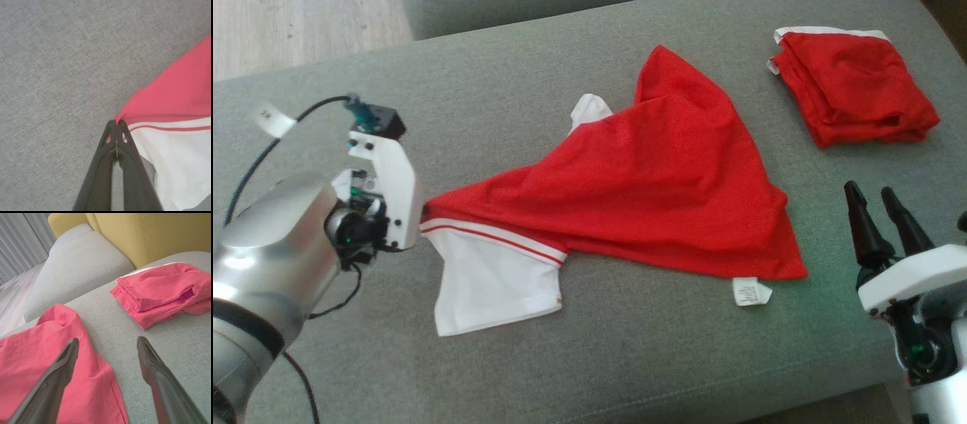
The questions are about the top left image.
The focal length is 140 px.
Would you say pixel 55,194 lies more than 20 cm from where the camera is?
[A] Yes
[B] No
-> B
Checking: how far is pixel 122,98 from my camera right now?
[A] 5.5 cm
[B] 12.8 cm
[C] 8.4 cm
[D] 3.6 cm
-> B
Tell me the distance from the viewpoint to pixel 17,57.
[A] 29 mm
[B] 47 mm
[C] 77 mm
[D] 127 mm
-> D
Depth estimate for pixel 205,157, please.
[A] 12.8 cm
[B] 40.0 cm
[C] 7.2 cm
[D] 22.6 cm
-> A
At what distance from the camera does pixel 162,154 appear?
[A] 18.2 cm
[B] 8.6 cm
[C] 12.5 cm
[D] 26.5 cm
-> C
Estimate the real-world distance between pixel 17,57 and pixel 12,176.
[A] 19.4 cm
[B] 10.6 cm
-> B
